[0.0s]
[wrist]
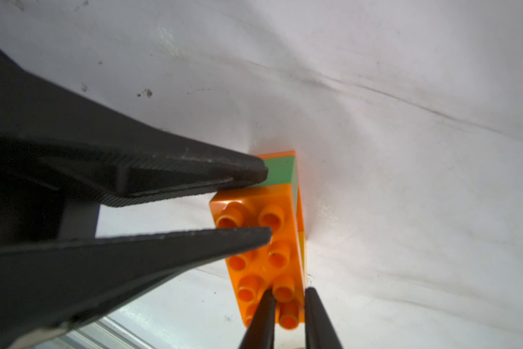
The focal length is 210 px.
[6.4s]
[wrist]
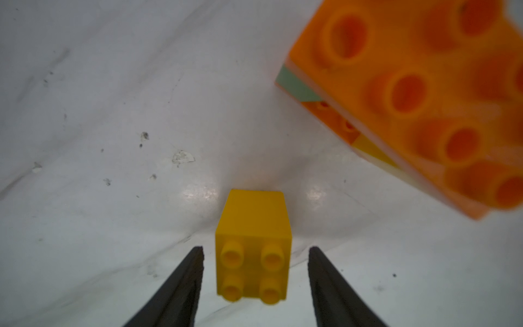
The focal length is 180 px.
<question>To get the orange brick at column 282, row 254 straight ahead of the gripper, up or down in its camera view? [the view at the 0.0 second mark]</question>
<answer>up</answer>
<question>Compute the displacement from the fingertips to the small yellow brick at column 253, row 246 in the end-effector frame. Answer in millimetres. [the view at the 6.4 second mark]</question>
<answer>left: 1, up: 25, back: 12</answer>
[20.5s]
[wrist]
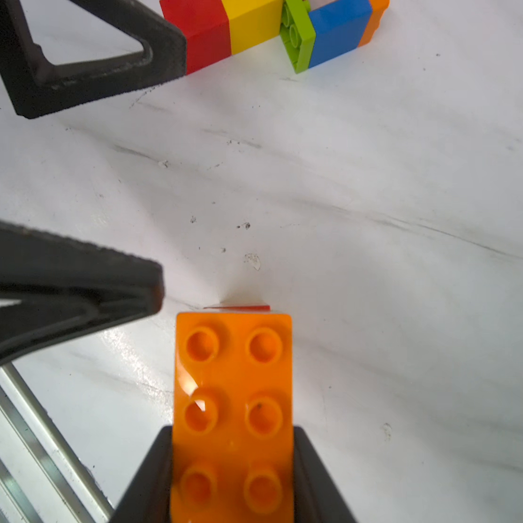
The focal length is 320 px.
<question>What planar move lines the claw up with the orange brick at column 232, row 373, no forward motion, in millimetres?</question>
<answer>left: 0, up: 31</answer>
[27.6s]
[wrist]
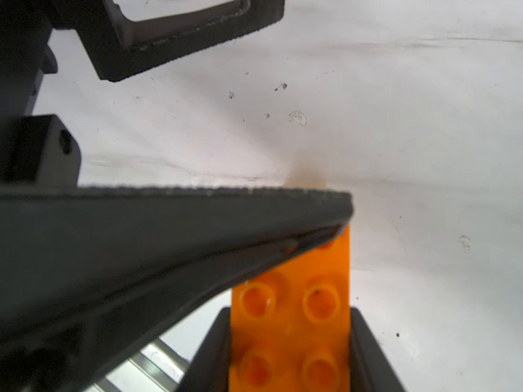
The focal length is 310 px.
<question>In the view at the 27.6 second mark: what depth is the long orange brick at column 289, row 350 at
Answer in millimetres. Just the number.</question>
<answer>76</answer>
